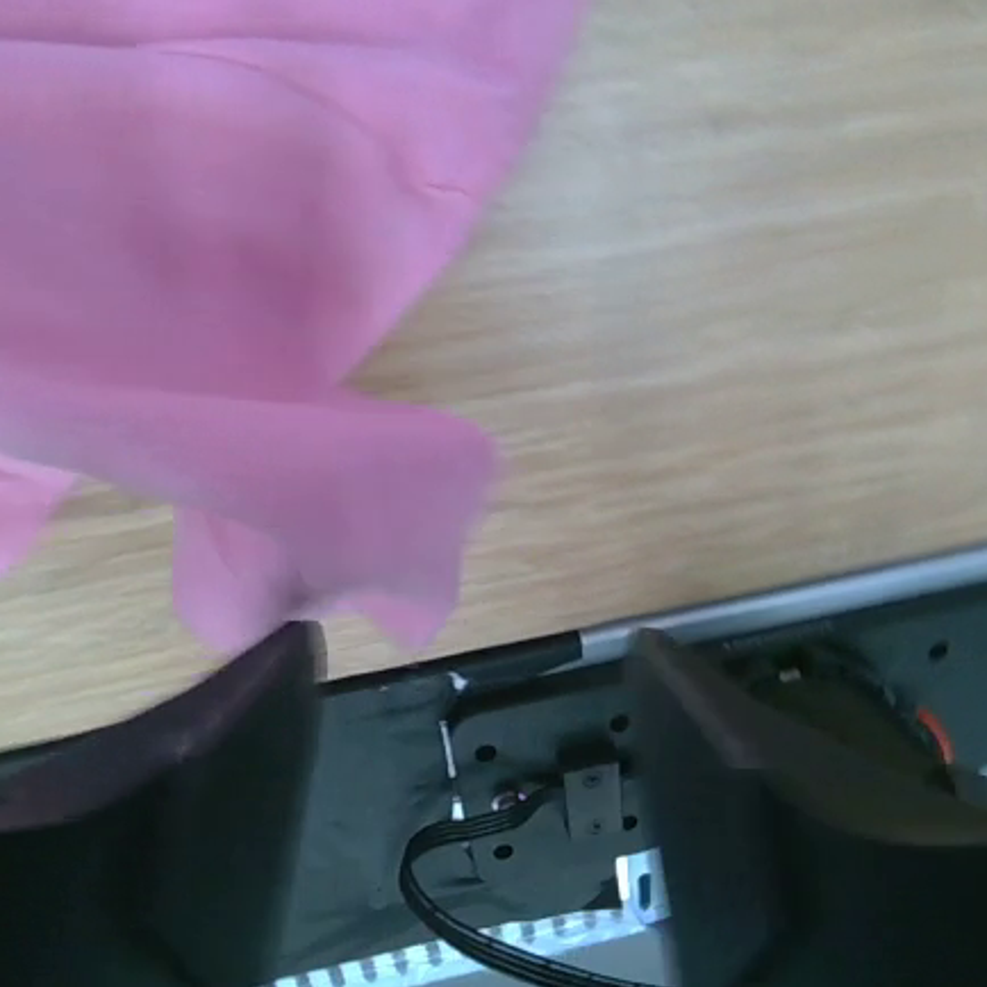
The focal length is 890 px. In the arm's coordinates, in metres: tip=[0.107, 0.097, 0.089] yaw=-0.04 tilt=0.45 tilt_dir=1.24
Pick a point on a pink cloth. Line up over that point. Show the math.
Pink cloth: at (105, 239)
Going straight down, the gripper lands at: (438, 515)
Offset right in the picture: about -0.067 m
Offset up in the picture: about 0.057 m
Picture right, in the arm's axes = (cos(yaw), sin(yaw)) = (cos(-0.04), sin(-0.04)) = (0.999, -0.040)
Picture up, in the arm's axes = (-sin(yaw), cos(yaw)) = (0.040, 0.999)
Move = offset right * picture right + offset up * picture up = -0.067 * (0.999, -0.040) + 0.057 * (0.040, 0.999) = (-0.065, 0.060) m
New position = tip + move = (0.107, 0.097) + (-0.065, 0.060) = (0.042, 0.157) m
Length of the move = sqrt((-0.065)^2 + 0.060^2) = 0.088 m
Lined up before moving (within 0.02 m)? 0.088 >= 0.02, so no
